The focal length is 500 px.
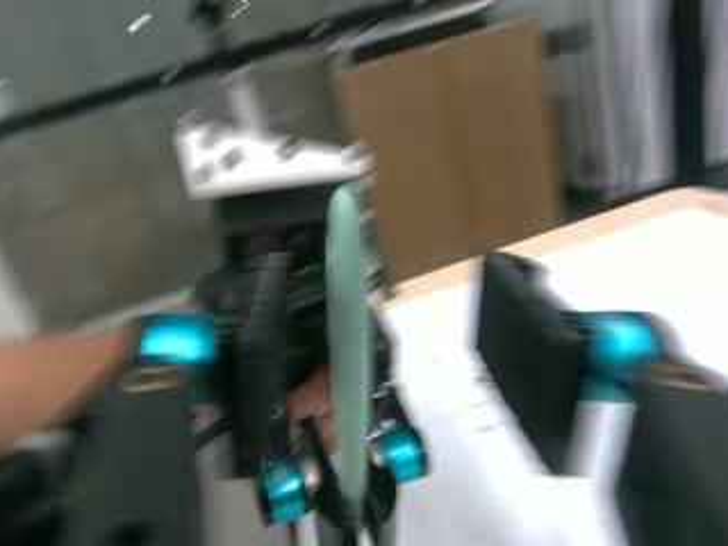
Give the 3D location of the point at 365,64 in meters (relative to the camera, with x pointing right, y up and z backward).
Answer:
(0.001, 0.666, -1.581)

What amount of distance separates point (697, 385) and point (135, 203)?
2189 millimetres

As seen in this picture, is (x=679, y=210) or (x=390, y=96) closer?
(x=679, y=210)

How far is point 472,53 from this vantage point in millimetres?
1619

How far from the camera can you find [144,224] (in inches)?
79.87

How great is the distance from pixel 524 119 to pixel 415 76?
0.417m

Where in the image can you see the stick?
(346, 342)

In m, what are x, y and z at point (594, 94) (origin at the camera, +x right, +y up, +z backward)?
(0.848, 0.660, -1.877)

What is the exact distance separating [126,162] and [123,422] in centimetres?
214.6

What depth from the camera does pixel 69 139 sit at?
6.112ft

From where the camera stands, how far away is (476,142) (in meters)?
1.714

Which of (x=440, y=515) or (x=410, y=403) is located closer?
(x=440, y=515)

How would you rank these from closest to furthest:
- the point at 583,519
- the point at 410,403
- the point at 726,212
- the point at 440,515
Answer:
1. the point at 583,519
2. the point at 440,515
3. the point at 410,403
4. the point at 726,212

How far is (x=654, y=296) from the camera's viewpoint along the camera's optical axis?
457 mm

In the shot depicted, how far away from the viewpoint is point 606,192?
1979 mm

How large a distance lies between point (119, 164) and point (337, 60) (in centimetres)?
96.5

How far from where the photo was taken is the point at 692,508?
0.184 feet

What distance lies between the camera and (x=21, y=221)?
1.930 m
